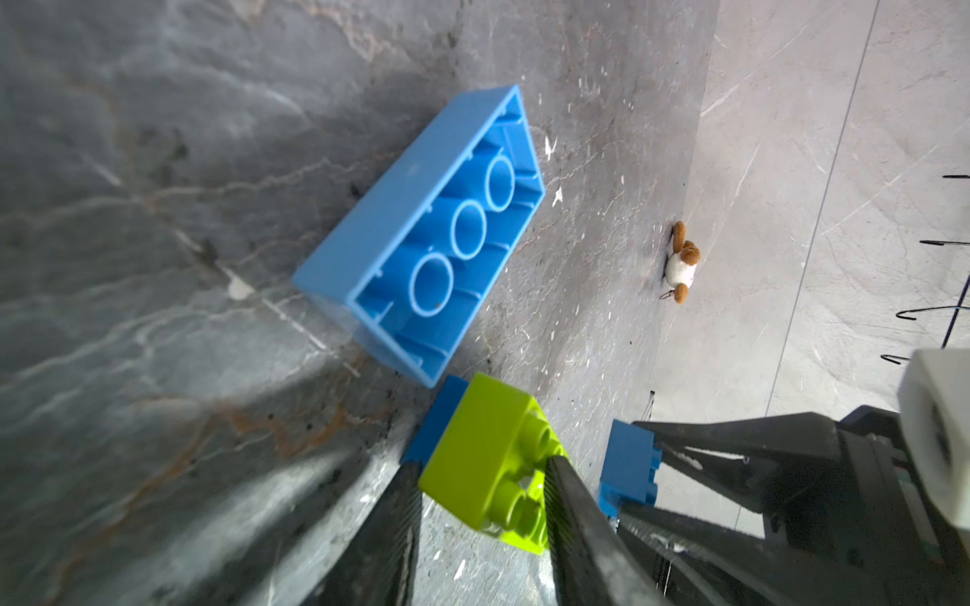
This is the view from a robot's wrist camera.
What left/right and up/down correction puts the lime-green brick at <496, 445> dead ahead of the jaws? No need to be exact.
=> Right: 0cm, then up: 1cm.
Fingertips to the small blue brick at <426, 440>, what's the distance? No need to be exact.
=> 2cm.
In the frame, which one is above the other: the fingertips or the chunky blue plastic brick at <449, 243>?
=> The chunky blue plastic brick at <449, 243>.
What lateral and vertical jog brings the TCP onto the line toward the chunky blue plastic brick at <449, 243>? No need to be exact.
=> Left: 1cm, then up: 6cm.
